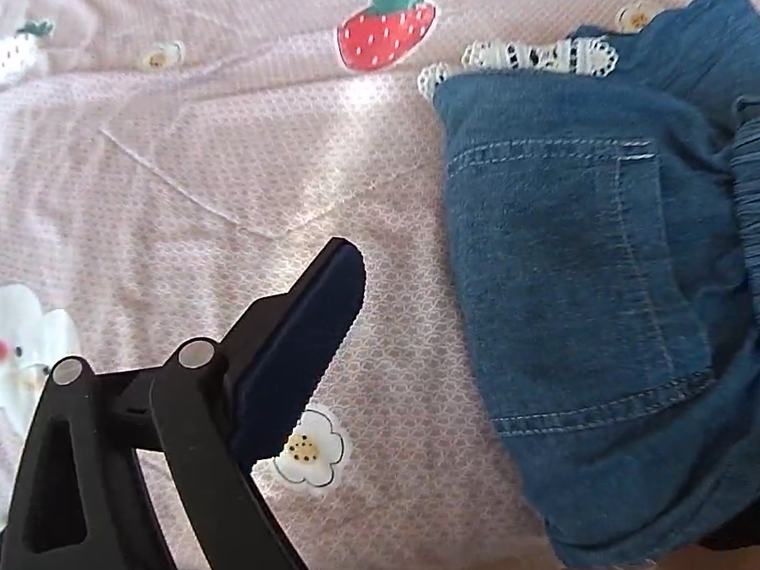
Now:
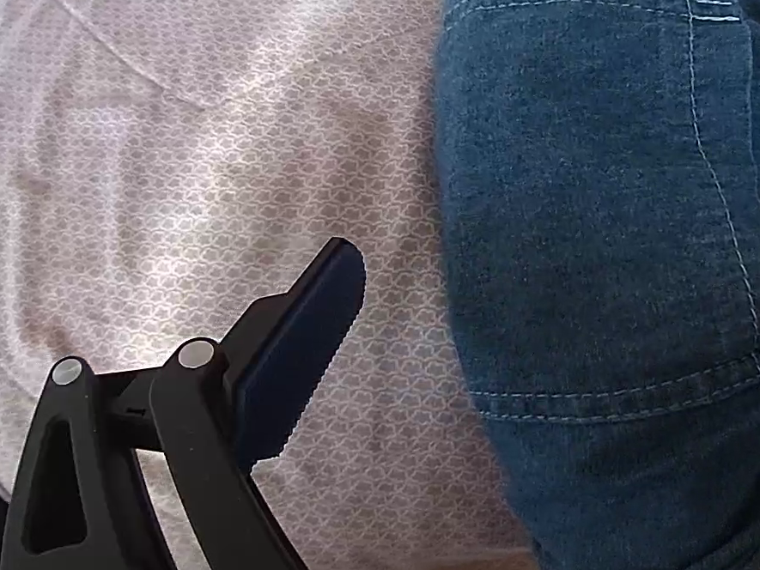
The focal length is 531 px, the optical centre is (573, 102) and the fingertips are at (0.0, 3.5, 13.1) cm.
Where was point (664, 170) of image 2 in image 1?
[603, 269]
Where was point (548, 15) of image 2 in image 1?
[519, 170]
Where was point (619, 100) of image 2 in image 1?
[571, 225]
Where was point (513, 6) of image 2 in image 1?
[495, 162]
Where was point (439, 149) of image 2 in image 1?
[454, 262]
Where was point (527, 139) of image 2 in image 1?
[512, 256]
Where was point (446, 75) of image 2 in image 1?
[454, 212]
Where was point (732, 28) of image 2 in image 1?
[646, 165]
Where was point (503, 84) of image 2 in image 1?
[494, 221]
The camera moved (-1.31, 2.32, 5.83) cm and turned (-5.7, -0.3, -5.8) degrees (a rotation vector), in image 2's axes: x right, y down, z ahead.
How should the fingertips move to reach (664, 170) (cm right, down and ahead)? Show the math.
In image 1: (603, 269)
Lens distortion: small
With the camera's turn undone = (603, 269) rotated by (5.7, 0.3, 5.8) degrees = (591, 215)
Parallax in x = 591 - 664 = -73 px
Pixels from centre = 591 - 573 = 18 px
Depth = (focal length * move right - pixels from centre * move ahead) / parallax = (531 * (-1.31) - 18 * 5.83) / (-73) = (-695.61 - 104.94) / (-73) = -800.55 / (-73) = 11.0 cm
Right of the camera = (x - centre x) * depth / focal length = (664 - 573) * 11.0 / 531 = 1.9 cm
Down from the camera = (y - centre y) * depth / focal length = (170 - 102) * 11.0 / 531 = 1.4 cm
Offset = (right, down, depth) - fingertips = (1.9, 1.4, 11.0) - (0.0, 3.5, 13.1) = (1.9, -2.1, -2.1) cm
Between the fingers? no
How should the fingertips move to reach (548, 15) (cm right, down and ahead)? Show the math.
In image 1: (519, 170)
Lens distortion: small
With the camera's turn undone = (519, 170) rotated by (5.7, 0.3, 5.8) degrees = (518, 111)
Parallax in y = 111 - 15 = 96 px
Pixels from centre = 111 - 102 = 9 px
Depth = (focal length * move down - pixels from centre * move ahead) / parallax = (531 * 2.32 - 9 * 5.83) / 96 = (1231.92 - 52.47) / 96 = 1179.45 / 96 = 12.3 cm
Right of the camera = (x - centre x) * depth / focal length = (548 - 573) * 12.3 / 531 = -0.6 cm
Down from the camera = (y - centre y) * depth / focal length = (15 - 102) * 12.3 / 531 = -2.0 cm
Offset = (right, down, depth) - fingertips = (-0.6, -2.0, 12.3) - (0.0, 3.5, 13.1) = (-0.6, -5.5, -0.8) cm
Between the fingers? no
